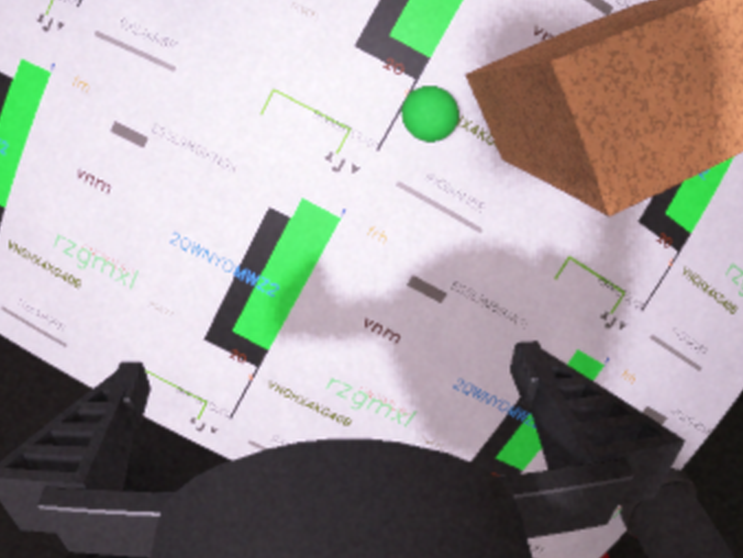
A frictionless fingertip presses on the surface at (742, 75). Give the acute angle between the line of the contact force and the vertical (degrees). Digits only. 0
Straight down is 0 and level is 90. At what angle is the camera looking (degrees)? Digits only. 19
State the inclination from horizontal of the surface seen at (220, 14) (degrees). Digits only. 0
